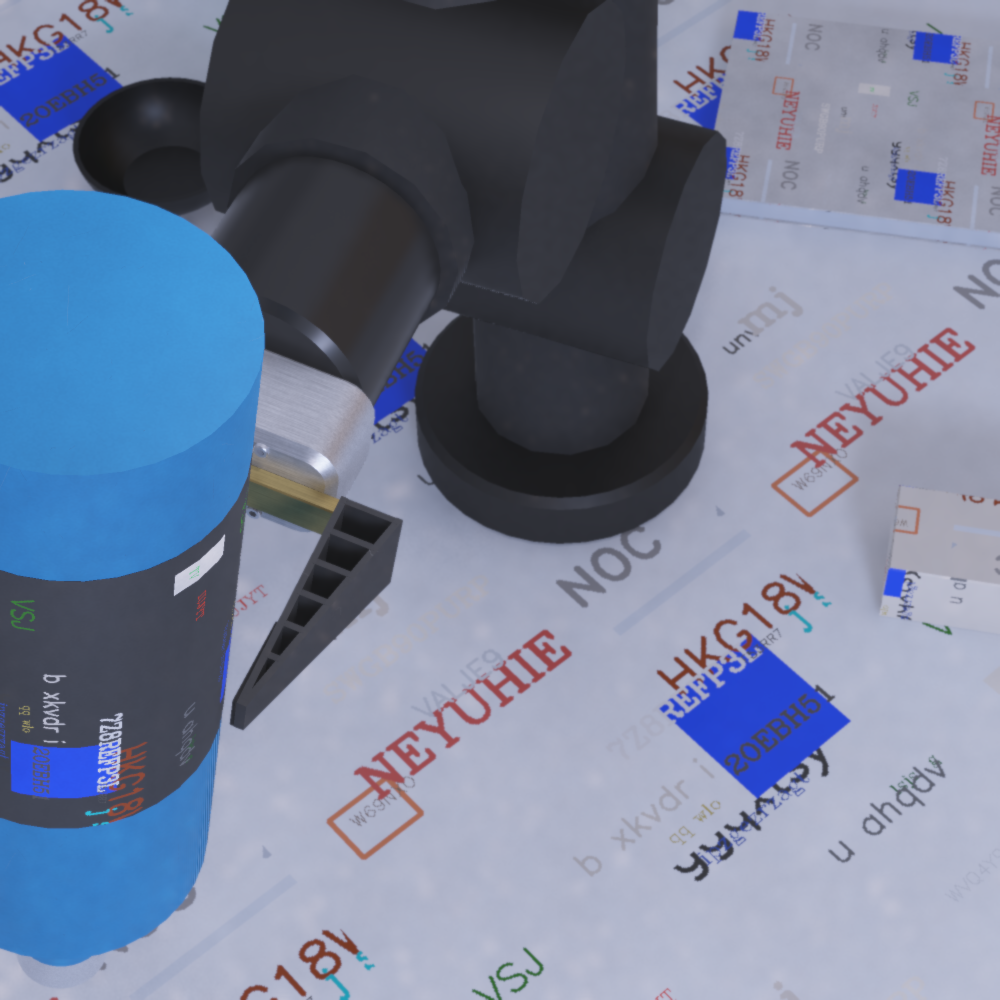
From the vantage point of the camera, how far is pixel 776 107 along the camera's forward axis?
1.285 metres

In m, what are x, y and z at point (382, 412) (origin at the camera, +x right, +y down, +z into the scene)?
(-0.059, -0.044, 1.179)

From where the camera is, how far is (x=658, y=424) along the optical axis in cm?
112.6

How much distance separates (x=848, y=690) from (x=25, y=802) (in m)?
0.529

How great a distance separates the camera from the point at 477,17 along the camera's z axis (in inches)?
30.94

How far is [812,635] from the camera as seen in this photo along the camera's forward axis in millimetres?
1094

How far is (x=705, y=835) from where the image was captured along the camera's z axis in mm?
1032

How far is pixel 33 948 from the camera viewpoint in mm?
695

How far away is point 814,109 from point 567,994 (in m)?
0.532

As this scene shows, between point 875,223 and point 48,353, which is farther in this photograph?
point 875,223

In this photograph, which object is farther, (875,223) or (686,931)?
(875,223)

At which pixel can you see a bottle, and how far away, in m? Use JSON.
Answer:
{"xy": [114, 562], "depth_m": 0.548}

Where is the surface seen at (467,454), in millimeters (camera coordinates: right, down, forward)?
(-15, -22, 1117)

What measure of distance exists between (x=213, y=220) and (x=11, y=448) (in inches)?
29.62

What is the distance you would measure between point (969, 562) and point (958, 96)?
331 millimetres

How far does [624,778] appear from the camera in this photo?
3.445ft

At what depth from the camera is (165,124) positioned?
1288 mm

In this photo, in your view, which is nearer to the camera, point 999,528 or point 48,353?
point 48,353
